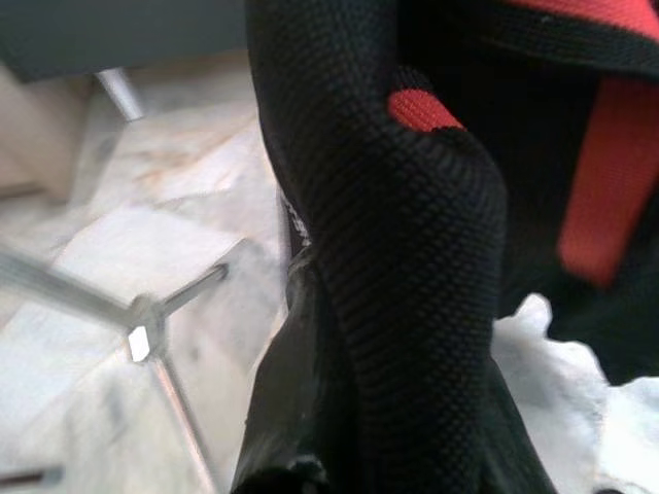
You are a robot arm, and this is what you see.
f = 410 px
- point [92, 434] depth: 67.1 cm
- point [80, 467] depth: 64.5 cm
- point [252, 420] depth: 6.5 cm
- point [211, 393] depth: 69.1 cm
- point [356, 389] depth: 6.1 cm
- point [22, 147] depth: 82.8 cm
